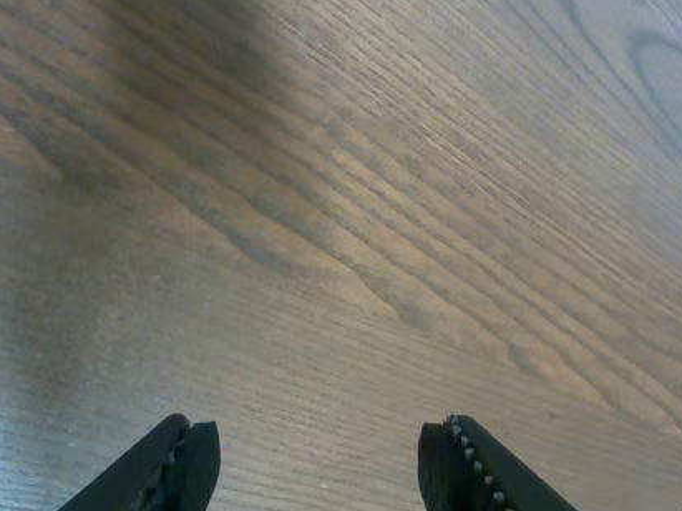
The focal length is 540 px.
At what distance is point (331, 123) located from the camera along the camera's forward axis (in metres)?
0.254

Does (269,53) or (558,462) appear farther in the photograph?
(558,462)

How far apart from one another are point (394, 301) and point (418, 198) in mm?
55

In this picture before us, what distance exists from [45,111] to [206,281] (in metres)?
0.086

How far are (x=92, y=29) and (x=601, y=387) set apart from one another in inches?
13.64

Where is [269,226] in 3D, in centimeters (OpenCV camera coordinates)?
(-3.1, -1.3, 23.5)

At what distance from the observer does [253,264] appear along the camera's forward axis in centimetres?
23.0

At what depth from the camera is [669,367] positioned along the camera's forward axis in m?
0.392

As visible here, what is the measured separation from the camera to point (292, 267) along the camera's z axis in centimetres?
24.0

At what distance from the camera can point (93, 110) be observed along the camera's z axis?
0.200 meters

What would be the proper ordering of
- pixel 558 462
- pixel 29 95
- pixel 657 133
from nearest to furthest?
1. pixel 29 95
2. pixel 558 462
3. pixel 657 133

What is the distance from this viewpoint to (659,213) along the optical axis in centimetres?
39.4

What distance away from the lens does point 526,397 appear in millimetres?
314

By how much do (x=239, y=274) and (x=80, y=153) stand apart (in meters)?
0.077

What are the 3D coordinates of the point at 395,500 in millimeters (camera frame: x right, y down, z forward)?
(26, 120, 264)

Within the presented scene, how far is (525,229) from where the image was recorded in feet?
1.048

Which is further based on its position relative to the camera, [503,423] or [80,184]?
[503,423]

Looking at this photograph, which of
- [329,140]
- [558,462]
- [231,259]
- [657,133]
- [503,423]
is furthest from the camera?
[657,133]

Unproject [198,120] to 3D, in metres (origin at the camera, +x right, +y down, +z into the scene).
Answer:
(-0.059, -0.056, 0.220)

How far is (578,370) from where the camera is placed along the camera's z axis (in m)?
0.339

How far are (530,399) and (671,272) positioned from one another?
6.70 inches

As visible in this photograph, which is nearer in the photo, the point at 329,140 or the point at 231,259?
the point at 231,259
